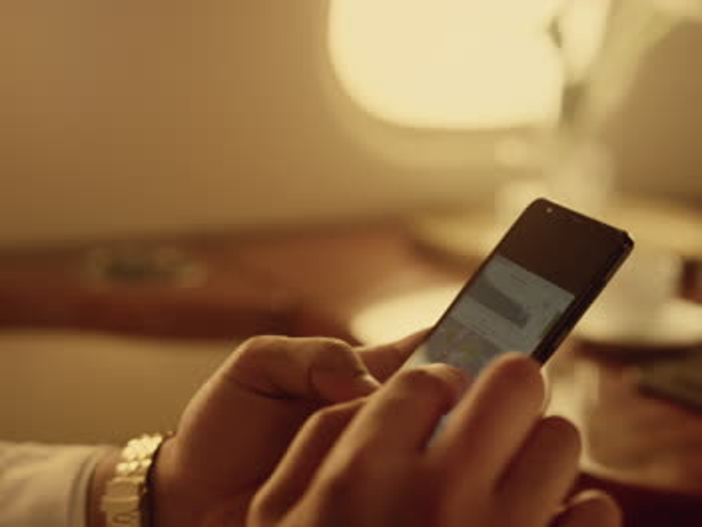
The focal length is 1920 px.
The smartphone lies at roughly 90.1 centimetres from the camera.
